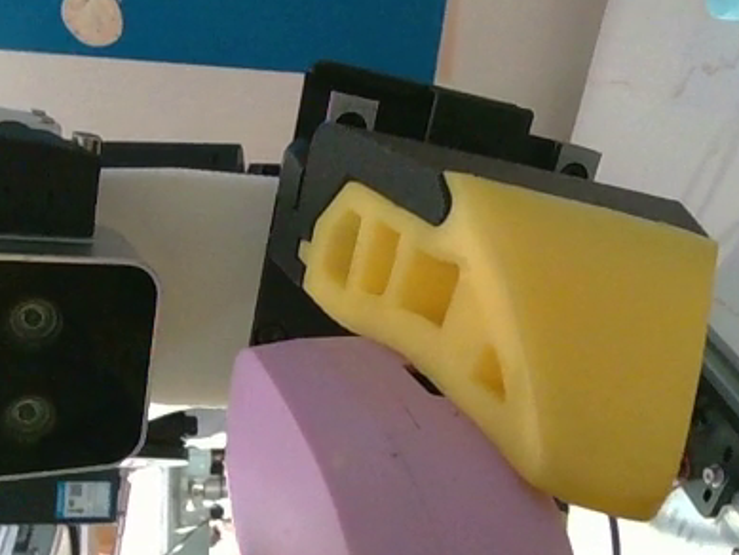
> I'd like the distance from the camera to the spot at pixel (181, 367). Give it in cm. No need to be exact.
15 centimeters
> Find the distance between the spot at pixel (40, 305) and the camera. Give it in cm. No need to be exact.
12 centimeters
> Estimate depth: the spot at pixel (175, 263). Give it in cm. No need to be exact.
15 centimeters
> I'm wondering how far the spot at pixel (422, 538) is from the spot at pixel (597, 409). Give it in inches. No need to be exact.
1 inch
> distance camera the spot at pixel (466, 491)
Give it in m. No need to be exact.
0.07 meters
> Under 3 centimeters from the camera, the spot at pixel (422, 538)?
nope
